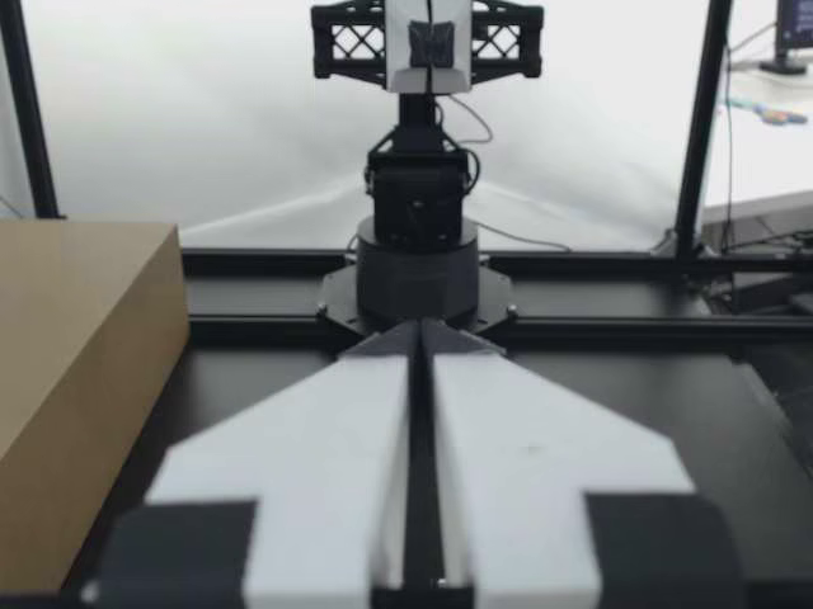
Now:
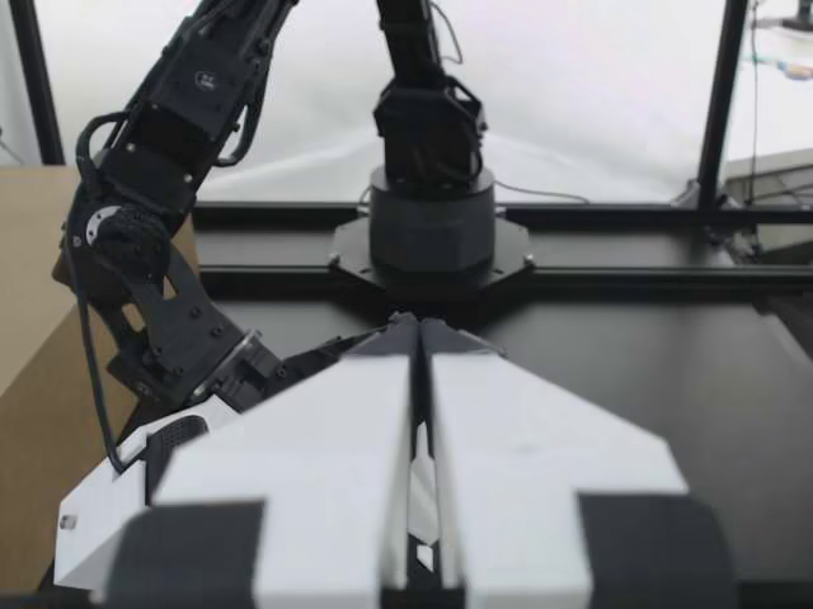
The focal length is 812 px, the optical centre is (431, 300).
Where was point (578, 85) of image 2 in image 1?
[560, 136]
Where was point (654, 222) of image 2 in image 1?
[634, 270]
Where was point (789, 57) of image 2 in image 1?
[766, 102]
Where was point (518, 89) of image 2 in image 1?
[502, 139]
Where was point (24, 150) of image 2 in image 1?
[20, 203]
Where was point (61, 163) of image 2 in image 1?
[55, 215]
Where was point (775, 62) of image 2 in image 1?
[752, 107]
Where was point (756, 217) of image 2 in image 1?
[732, 266]
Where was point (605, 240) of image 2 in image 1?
[586, 288]
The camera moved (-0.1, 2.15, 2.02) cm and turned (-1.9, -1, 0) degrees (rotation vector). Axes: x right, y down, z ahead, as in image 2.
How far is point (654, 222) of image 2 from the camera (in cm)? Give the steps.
In image 1: (634, 270)
Lens distortion: small
Corrected for the turn = (634, 270) rotated by (1.9, 1, 0) degrees = (650, 243)
Disparity in y = 243 − 222 = 21 px
Pixels from centre = 243 − 300 = -57 px
Depth = (focal length × move down − pixels from centre × move ahead) / disparity = (812 × 2.15 − (-57) × 2.02) / 21 = (1745.8 − (-115.14)) / 21 = 1860.94 / 21 = 88.6 cm
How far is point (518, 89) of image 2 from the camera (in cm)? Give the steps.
In image 1: (502, 139)
Lens distortion: small
Corrected for the turn = (502, 139) rotated by (1.9, 1, 0) degrees = (517, 111)
Disparity in y = 111 − 89 = 22 px
Pixels from centre = 111 − 300 = -189 px
Depth = (focal length × move down − pixels from centre × move ahead) / disparity = (812 × 2.15 − (-189) × 2.02) / 22 = (1745.8 − (-381.78)) / 22 = 2127.58 / 22 = 96.7 cm
